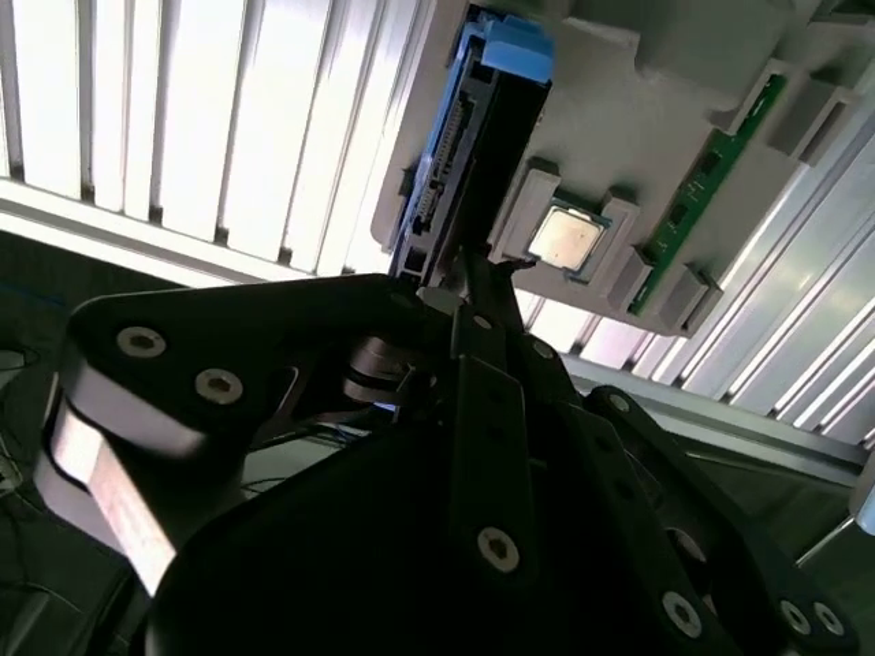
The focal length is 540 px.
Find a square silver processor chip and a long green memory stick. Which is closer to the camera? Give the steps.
Square silver processor chip: pixel (566, 238), depth ~ 29.8 cm
Long green memory stick: pixel (725, 149), depth ~ 26.4 cm
Comparison: 26.4 < 29.8
Answer: long green memory stick
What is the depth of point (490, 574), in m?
0.06
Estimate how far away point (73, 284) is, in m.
1.30
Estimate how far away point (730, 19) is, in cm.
13.2
